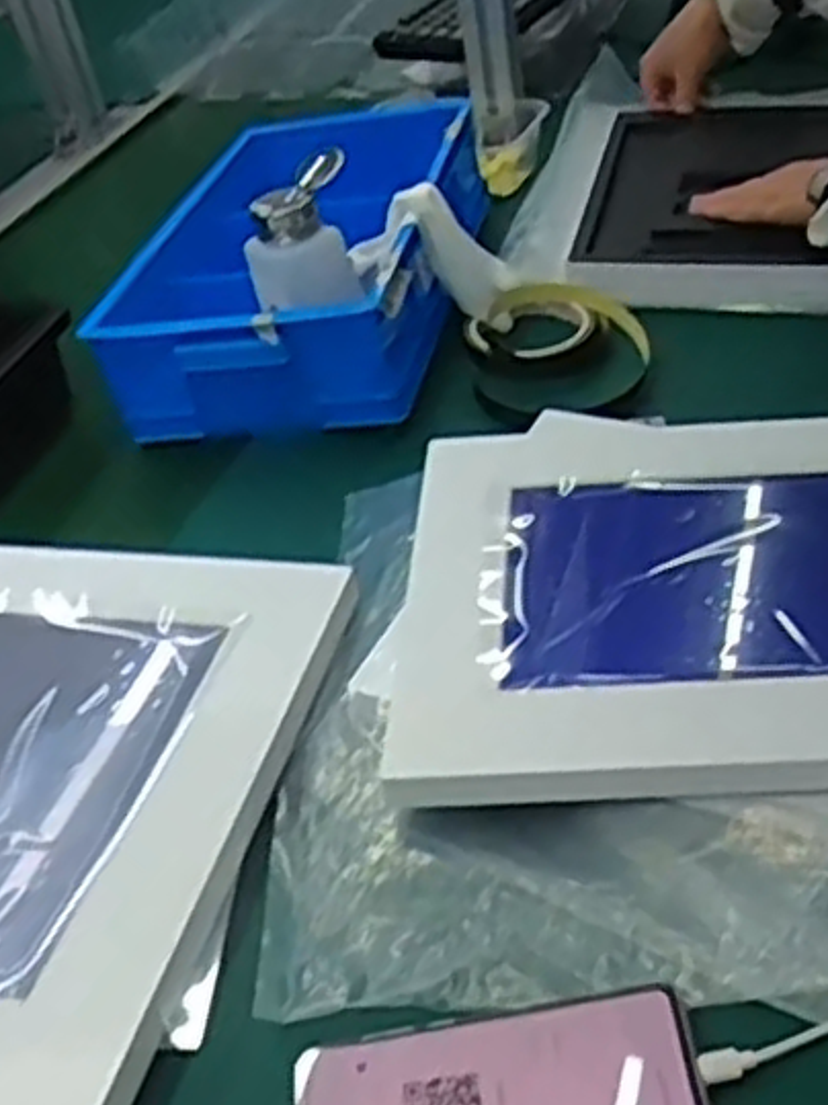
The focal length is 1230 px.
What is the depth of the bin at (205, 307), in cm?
88.4
